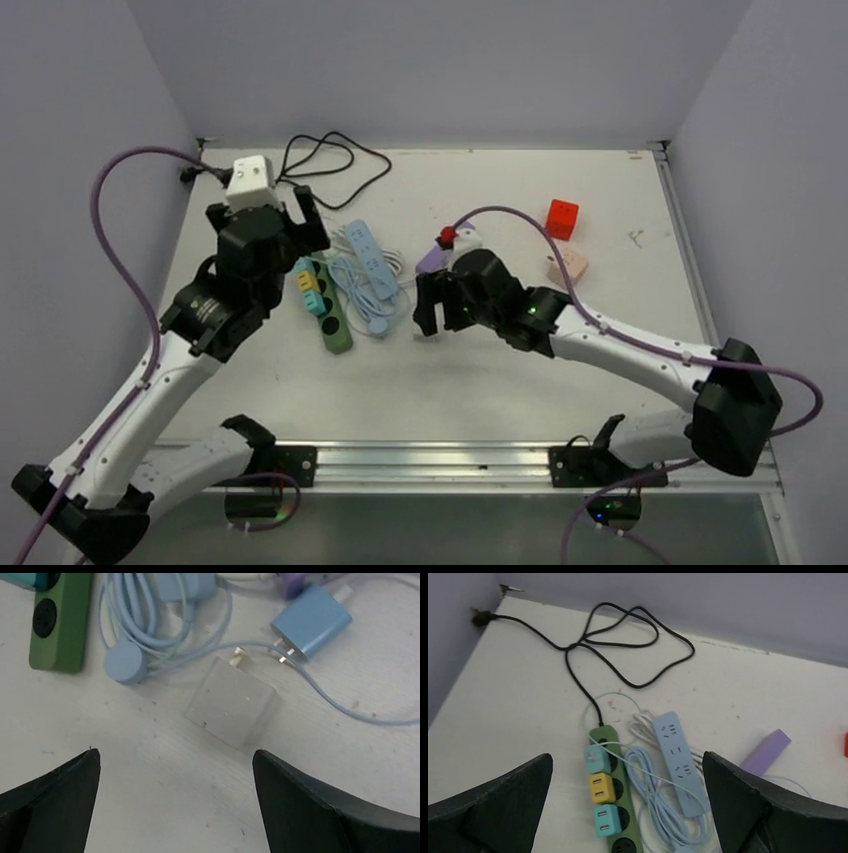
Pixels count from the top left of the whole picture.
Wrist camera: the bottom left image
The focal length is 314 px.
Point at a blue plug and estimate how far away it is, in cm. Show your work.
Position in the image: (311, 621)
Edge pixels: (290, 604), (326, 643)
Apparent span = √((326 - 290)² + (643 - 604)²) = 53 px
True span ≈ 4.0 cm
Distance from the camera = focal length · true span / apparent span = 314 · 4.0 / 53 = 23.7 cm
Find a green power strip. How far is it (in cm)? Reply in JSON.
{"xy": [73, 584], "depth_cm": 28.4}
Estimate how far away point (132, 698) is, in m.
0.302
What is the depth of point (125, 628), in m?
0.274
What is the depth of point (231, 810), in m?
0.277
